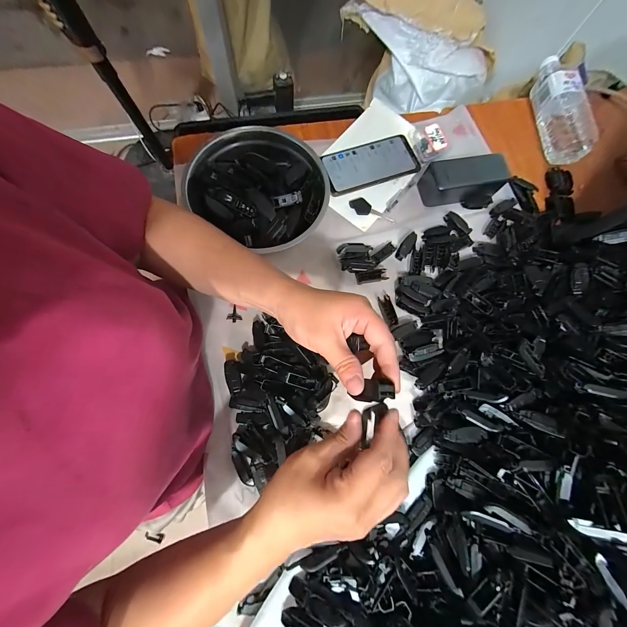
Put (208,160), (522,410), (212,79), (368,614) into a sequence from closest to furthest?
(368,614), (522,410), (208,160), (212,79)

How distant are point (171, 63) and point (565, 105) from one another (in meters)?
1.55

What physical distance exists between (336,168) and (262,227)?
18.6 cm

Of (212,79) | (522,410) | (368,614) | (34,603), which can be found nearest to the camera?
(34,603)

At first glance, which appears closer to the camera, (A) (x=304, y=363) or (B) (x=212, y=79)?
(A) (x=304, y=363)

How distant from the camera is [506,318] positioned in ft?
1.27

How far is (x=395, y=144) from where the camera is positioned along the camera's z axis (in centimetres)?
46.8

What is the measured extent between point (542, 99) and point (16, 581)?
848 mm

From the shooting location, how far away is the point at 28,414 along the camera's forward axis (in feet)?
0.47

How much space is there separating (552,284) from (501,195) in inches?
6.79

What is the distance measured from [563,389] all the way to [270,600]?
0.42 m

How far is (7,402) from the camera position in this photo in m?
0.14

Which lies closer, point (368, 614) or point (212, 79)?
point (368, 614)

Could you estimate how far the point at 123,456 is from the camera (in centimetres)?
18.1

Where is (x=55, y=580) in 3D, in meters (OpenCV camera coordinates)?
(-0.146, 0.151, 0.152)

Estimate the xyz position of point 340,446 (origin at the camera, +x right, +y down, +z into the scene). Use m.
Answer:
(0.020, 0.102, 0.205)

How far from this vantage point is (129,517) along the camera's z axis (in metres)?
0.19

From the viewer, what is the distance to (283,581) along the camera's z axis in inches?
12.06

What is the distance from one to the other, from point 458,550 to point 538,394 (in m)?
0.20

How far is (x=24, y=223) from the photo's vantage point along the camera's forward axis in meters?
0.16

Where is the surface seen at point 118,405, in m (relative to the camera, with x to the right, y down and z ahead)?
(-0.132, 0.062, 0.182)

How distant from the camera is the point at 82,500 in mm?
161

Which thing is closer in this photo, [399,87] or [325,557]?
[325,557]
